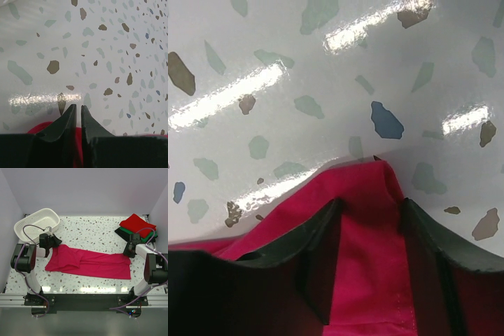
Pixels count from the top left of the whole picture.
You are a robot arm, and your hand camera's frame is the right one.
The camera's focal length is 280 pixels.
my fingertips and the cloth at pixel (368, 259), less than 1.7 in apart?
Yes.
